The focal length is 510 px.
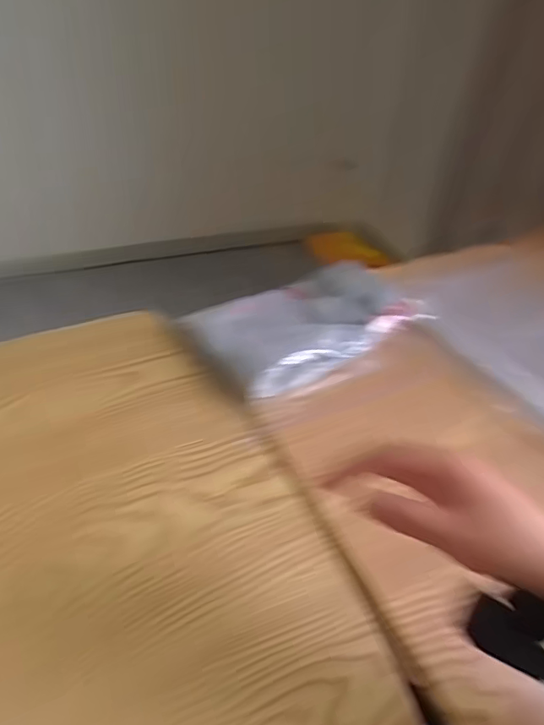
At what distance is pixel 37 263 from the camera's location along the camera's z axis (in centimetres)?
137.5

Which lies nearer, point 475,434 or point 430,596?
point 430,596

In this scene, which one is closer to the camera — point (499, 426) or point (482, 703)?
point (482, 703)

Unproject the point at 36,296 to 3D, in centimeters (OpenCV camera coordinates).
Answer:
(-65.4, -18.4, 142.6)

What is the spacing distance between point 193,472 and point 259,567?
0.379 feet

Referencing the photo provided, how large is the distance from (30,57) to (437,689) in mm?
1463

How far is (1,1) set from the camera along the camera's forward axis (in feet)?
3.815

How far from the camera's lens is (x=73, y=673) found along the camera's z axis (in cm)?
37.5

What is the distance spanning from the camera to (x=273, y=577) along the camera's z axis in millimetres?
430

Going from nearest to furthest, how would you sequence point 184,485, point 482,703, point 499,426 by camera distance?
point 482,703 → point 184,485 → point 499,426

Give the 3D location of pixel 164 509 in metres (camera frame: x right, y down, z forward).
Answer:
(-0.099, 0.134, 0.471)

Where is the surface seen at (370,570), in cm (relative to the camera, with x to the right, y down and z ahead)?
(8.4, 17.7, 43.6)

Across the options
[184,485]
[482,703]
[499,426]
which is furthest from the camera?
[499,426]

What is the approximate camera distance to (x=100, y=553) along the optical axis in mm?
439

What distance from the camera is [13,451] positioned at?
54.4 centimetres

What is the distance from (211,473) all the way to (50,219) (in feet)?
3.647

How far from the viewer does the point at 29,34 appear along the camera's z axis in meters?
1.203

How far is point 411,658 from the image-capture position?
1.303 ft

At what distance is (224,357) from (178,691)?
341mm

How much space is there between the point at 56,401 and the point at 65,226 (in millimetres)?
926

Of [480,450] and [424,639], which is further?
[480,450]

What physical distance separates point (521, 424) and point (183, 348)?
396mm

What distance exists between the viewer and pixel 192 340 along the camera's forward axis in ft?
2.048
